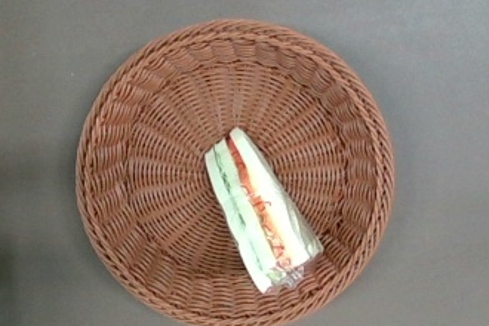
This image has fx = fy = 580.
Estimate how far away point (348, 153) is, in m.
0.561
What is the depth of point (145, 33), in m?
0.563
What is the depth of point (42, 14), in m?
0.562
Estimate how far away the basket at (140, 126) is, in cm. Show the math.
Actual size ≈ 29.3 cm
Edge pixels: (76, 174), (394, 174)
Size in the image = 394 − 76 = 318 px
Distance from the camera = focal length × actual size / size in the image = 580 × 29.3 / 318 = 53.4 cm
